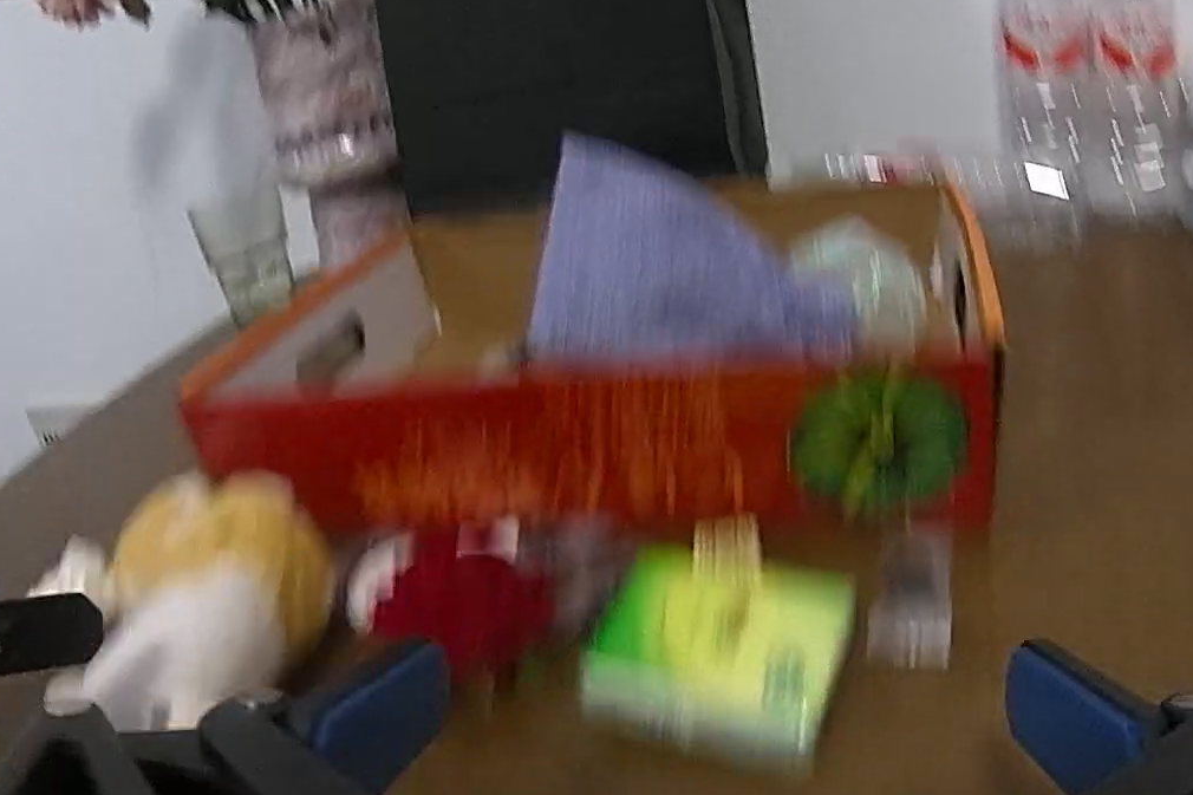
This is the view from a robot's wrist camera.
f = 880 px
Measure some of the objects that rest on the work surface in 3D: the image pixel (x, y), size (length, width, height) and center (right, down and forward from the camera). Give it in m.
green box: [748, 670], [0.066, 0.053, 0.027], [0.035, 0.073, 0.238] m

